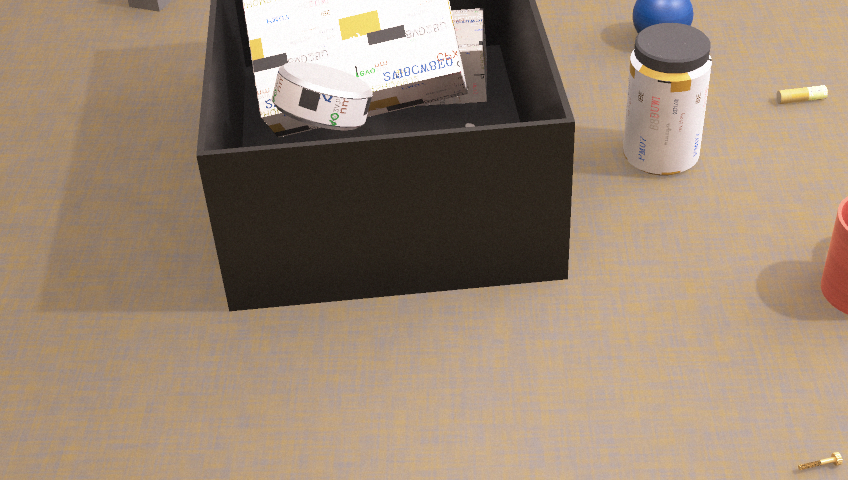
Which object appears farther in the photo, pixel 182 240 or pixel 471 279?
pixel 182 240

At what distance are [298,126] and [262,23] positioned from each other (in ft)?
0.336

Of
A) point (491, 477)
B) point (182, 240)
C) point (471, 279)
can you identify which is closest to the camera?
point (491, 477)

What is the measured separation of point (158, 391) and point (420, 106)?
0.448m

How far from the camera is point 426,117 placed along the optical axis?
48.97 inches

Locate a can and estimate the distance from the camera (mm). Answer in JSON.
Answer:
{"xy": [321, 96], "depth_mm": 1001}

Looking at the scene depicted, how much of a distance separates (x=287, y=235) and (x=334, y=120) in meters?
0.108

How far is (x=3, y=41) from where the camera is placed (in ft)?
4.617

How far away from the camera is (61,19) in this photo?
4.727 ft

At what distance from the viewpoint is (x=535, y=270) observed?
3.411 feet

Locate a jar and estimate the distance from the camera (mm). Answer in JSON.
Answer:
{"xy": [666, 98], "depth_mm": 1091}

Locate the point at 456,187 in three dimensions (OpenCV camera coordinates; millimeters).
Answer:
(27, -43, 971)

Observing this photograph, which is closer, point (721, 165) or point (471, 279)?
point (471, 279)

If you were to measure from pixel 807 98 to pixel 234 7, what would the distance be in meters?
0.613

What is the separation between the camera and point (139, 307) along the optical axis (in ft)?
3.435

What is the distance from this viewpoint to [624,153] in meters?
1.172

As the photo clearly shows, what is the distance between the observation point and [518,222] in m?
1.002

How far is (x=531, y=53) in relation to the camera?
43.42 inches

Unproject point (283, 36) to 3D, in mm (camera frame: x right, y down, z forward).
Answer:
(-132, -191, 1111)
